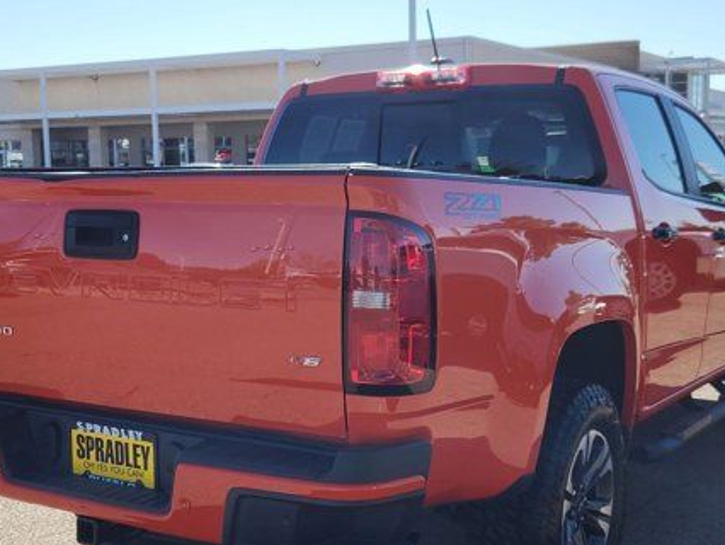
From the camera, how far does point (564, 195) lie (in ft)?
11.4

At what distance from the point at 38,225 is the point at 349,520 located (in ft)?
4.54

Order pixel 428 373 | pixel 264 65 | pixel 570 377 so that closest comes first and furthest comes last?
pixel 428 373
pixel 570 377
pixel 264 65

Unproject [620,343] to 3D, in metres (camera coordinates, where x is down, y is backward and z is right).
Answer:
(0.28, -4.01, 1.02)

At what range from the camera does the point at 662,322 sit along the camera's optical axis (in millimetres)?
4321

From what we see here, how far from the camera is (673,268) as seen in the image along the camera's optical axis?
4412 millimetres

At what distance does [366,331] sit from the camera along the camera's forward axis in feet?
8.94

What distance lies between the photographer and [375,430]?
2738 mm

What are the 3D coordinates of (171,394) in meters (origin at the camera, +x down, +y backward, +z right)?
(0.37, -3.03, -0.58)

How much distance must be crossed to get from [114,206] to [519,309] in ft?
4.17

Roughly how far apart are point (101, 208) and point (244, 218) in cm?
53

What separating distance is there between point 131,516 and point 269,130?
8.77 feet

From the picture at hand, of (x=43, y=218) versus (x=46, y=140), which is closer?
(x=43, y=218)

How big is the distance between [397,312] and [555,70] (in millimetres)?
2048

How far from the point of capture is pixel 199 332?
116 inches

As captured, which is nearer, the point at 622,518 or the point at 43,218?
the point at 43,218

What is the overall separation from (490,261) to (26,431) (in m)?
1.64

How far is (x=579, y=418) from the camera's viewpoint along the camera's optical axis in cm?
344

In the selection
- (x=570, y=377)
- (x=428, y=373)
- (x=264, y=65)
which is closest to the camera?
(x=428, y=373)

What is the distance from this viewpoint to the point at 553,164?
14.3 ft

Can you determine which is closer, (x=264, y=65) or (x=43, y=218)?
(x=43, y=218)

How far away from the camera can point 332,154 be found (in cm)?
495

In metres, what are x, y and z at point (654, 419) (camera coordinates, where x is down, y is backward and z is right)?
(0.80, -5.48, 1.59)
